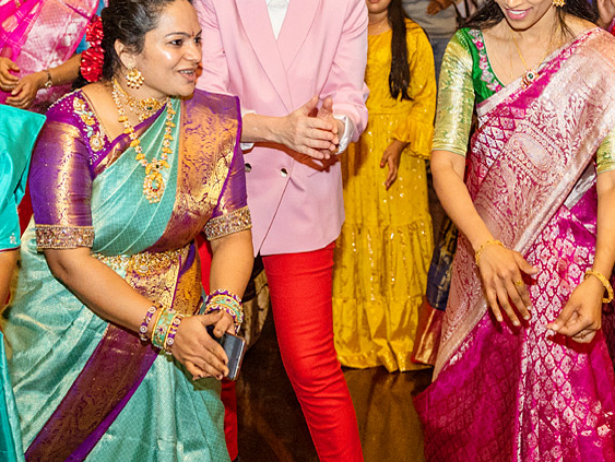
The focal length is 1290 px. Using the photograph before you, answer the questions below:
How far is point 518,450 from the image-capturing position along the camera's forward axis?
263 cm

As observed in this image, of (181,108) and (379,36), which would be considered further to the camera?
(379,36)

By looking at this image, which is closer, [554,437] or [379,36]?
[554,437]

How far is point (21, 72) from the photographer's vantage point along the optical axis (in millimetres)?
4120

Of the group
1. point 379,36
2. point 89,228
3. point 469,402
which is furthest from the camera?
point 379,36

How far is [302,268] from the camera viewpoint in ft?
9.11

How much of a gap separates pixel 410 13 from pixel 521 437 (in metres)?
4.99

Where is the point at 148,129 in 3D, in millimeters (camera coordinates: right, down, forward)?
(-300, -191, 2433)

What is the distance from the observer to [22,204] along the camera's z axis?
12.9 ft

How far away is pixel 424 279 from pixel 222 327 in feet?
8.38

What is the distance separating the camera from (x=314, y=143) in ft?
8.33

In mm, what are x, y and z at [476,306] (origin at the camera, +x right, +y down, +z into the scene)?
(359, 160, 2737)

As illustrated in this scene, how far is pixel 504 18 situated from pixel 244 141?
1.99ft

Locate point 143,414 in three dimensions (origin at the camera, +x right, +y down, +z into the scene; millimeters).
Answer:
(-312, 349, 2463)

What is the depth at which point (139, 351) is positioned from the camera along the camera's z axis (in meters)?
2.44

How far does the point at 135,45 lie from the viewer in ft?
8.00

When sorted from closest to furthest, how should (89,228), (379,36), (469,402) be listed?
1. (89,228)
2. (469,402)
3. (379,36)

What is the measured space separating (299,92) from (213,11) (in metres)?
0.26

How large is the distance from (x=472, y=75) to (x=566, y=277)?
0.46 meters

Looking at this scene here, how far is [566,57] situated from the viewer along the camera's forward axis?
8.46 feet

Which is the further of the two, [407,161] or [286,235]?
[407,161]

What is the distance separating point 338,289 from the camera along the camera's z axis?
4775 millimetres

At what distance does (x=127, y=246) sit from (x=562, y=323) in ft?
2.70
